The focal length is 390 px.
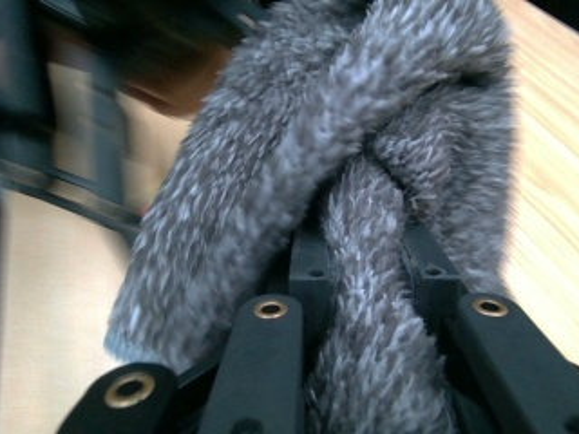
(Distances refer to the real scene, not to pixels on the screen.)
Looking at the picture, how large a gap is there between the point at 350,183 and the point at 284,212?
16 millimetres

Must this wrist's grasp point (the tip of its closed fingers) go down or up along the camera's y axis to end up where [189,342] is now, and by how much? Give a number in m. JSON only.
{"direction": "down", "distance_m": 0.019}

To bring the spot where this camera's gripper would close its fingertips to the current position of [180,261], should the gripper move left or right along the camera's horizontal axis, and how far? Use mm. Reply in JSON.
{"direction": "left", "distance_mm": 41}

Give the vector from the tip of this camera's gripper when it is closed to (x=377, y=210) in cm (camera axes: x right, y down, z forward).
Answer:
(0.0, -0.8, -2.7)

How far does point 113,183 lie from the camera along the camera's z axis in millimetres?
113

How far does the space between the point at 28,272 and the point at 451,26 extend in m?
0.240

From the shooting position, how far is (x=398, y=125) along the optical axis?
85 mm

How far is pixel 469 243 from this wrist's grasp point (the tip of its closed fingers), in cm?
3.1

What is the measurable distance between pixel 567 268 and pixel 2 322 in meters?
0.323

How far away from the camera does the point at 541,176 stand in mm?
289

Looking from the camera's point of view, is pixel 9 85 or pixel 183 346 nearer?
pixel 183 346

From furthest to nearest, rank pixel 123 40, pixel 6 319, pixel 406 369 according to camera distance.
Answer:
pixel 6 319 > pixel 123 40 > pixel 406 369

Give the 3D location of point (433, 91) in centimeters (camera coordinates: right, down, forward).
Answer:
(3.2, -2.8, 8.6)

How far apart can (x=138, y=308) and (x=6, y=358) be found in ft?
0.531

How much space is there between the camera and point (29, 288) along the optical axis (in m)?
0.221

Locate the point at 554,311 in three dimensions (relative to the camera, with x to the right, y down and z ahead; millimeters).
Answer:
(156, 56, 218)

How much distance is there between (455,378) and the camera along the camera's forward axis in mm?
66

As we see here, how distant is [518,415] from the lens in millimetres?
46

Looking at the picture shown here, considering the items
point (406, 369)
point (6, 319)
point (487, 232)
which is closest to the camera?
point (406, 369)

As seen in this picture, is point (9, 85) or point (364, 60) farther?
point (9, 85)

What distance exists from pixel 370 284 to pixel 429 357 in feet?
0.055

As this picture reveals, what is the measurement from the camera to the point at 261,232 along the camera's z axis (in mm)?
84

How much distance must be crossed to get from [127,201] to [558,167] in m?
0.320

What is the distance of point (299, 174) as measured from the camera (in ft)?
0.266

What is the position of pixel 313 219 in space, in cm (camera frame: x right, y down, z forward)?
(0.6, 0.1, 9.1)

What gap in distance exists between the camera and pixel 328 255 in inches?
3.19

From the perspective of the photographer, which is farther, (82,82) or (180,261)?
(82,82)
